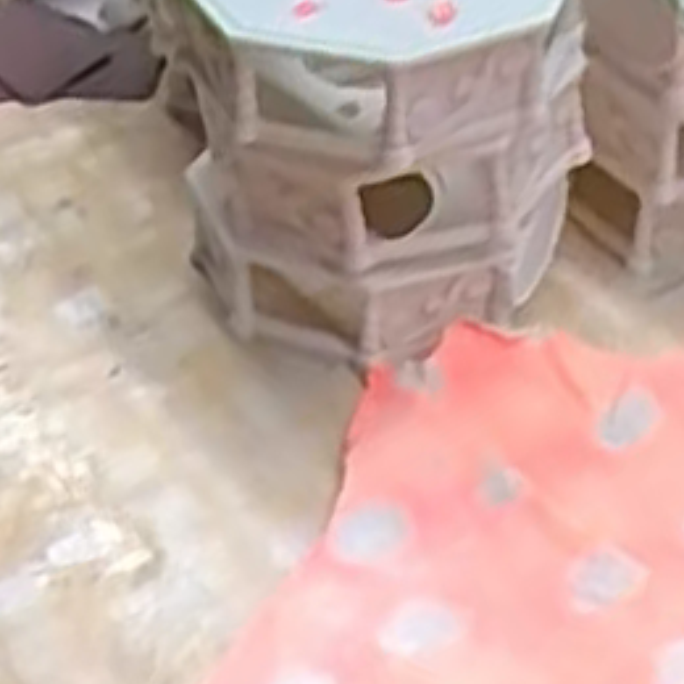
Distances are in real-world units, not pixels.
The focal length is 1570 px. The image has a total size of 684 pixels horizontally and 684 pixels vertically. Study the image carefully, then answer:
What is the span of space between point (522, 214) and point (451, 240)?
2.4cm

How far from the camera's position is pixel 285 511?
1.499ft

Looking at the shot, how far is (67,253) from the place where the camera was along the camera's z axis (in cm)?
56.2

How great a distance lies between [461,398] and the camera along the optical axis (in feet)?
1.595

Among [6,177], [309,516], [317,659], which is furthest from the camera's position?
[6,177]

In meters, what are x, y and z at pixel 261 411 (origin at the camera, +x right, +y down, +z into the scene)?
(-0.025, 0.022, 0.493)

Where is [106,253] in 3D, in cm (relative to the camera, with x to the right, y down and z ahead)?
(-8.5, -3.2, 56.7)

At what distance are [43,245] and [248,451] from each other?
13.5cm

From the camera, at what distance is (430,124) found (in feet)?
1.467

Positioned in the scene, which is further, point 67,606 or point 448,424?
point 448,424

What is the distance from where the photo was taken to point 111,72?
645mm

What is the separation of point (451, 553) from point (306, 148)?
125 millimetres

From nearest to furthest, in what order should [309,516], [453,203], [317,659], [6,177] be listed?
[317,659] → [309,516] → [453,203] → [6,177]

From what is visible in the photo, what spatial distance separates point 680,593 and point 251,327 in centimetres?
17.0

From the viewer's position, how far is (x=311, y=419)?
0.485 meters

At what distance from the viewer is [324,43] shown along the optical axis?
447mm

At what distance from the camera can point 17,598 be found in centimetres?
43.7

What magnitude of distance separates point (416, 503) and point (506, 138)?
110mm

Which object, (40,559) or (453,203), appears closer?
(40,559)

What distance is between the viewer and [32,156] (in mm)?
610

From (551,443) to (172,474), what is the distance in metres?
0.115

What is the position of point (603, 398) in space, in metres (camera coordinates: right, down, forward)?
(0.080, 0.018, 0.485)

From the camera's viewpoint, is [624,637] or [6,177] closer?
[624,637]
